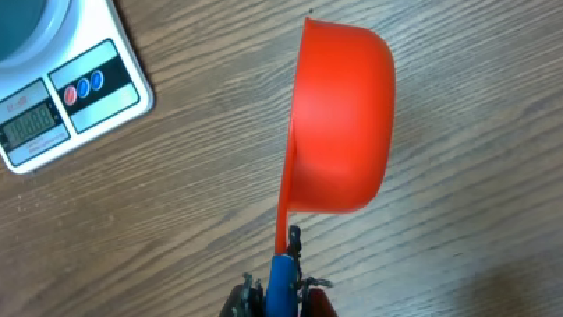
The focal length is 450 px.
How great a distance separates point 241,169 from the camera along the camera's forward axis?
356mm

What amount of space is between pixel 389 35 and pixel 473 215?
0.455 feet

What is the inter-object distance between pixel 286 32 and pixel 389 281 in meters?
0.20

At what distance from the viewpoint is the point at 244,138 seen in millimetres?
354

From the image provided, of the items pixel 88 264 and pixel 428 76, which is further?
pixel 88 264

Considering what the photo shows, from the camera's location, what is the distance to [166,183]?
0.38 m

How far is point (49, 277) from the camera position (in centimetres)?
41.7

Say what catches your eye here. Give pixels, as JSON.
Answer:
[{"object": "orange scoop", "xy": [342, 111]}]

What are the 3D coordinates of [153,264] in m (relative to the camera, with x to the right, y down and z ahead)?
(-0.107, 0.089, 0.385)

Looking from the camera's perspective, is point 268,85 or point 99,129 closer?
point 268,85

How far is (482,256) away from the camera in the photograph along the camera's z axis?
312mm

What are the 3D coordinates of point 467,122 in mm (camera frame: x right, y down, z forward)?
(128, -25, 307)

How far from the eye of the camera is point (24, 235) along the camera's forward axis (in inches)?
16.54

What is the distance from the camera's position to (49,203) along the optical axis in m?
0.41

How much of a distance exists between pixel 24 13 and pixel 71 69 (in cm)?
5.6

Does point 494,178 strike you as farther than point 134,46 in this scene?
No

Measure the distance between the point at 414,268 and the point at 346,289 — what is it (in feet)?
0.17

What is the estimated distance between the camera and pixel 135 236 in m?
0.39
